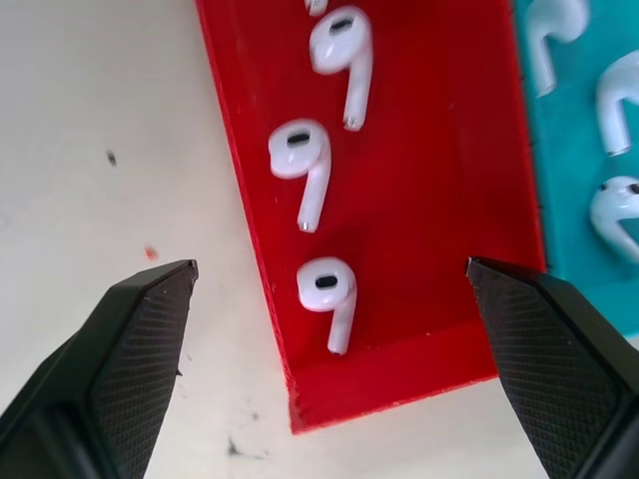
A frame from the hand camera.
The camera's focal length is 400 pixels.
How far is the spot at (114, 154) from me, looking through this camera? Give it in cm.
~12.8 centimeters
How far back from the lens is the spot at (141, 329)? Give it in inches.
~2.7 inches
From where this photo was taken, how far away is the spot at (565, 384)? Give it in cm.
~6.5 centimeters
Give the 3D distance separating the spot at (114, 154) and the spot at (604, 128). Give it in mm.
~168 millimeters
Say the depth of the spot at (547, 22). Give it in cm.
~12.6 centimeters
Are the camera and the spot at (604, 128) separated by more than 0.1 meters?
yes
